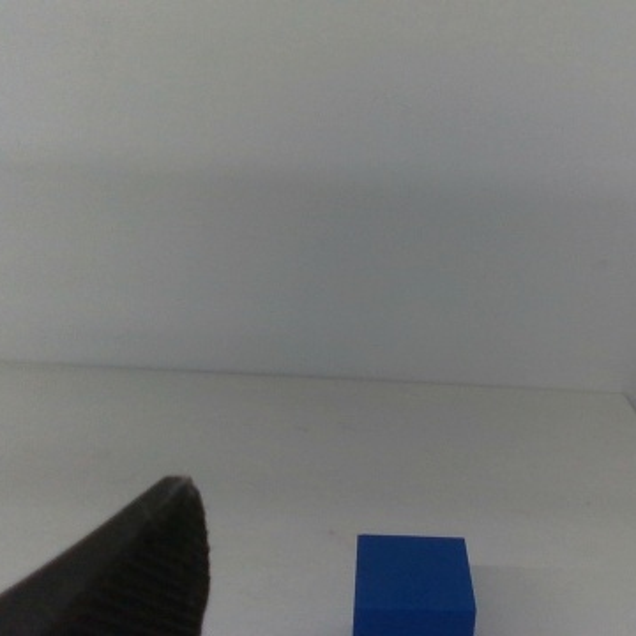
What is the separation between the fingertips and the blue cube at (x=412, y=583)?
About 9.3 in.
